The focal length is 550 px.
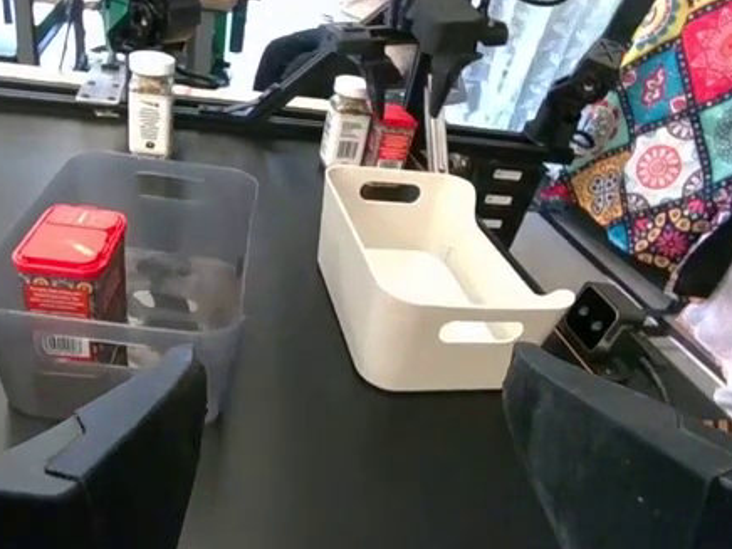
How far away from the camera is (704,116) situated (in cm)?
223.6

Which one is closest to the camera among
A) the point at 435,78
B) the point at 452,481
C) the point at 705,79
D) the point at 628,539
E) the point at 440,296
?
the point at 628,539

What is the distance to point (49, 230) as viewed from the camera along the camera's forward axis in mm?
282

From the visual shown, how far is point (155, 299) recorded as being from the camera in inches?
15.24

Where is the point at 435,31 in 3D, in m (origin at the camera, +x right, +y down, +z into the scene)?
(0.060, -0.214, 0.489)

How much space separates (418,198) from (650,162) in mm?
2274

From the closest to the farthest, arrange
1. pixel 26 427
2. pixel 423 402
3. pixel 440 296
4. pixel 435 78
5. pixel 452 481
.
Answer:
pixel 26 427 → pixel 452 481 → pixel 423 402 → pixel 440 296 → pixel 435 78

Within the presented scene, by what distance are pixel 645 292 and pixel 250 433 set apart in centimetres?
247.7

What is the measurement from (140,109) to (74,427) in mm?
549

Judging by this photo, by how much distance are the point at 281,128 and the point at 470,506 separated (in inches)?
21.93

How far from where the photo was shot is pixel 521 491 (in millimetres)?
331

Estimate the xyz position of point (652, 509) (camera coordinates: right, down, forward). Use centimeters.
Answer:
(3.5, 2.9, 7.1)

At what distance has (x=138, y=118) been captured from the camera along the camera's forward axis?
1.791 feet

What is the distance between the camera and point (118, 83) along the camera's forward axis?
702mm

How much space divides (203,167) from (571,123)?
2.155 ft

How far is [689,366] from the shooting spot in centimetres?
215.8

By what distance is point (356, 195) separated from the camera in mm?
484

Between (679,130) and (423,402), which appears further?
(679,130)

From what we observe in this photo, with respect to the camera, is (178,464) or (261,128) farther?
(261,128)

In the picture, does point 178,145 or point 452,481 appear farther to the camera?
point 178,145

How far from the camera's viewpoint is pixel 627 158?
2.543 meters

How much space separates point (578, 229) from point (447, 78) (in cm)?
240.8

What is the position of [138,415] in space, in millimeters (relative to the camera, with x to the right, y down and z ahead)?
(-31, 19, 70)
